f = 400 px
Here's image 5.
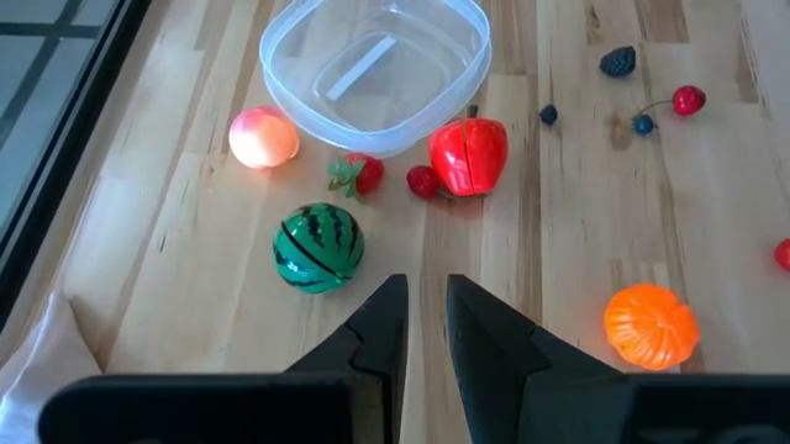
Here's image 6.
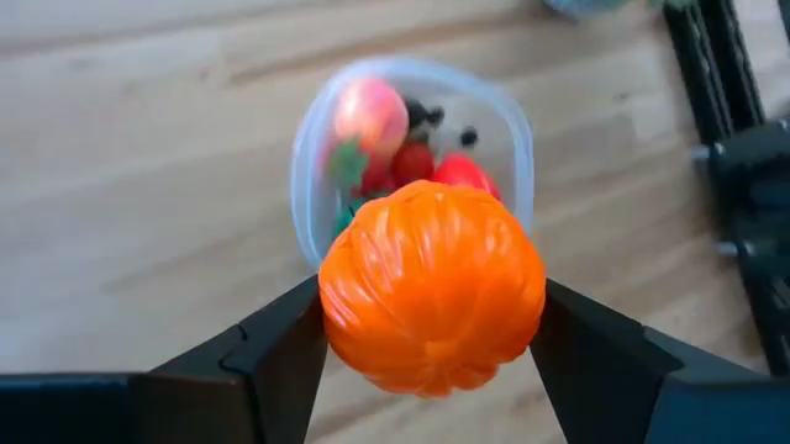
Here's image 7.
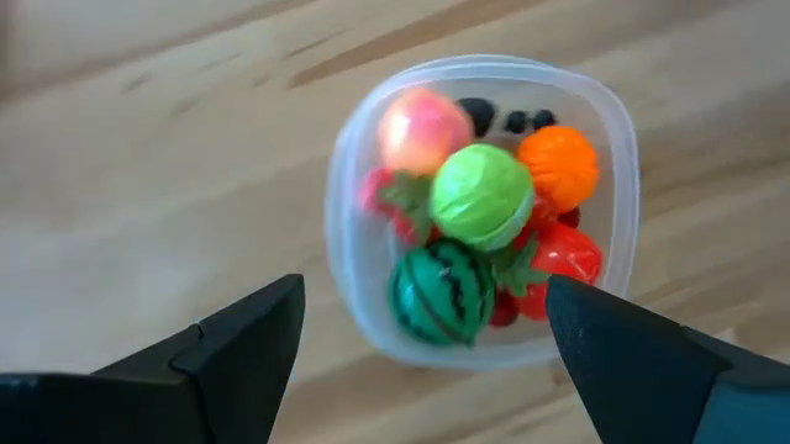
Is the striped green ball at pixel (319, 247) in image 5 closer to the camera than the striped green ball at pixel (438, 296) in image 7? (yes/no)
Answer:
no
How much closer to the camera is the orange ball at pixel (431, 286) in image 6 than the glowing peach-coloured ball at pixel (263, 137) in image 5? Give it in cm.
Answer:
23.1
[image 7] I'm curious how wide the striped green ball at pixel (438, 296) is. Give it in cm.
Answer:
5.7
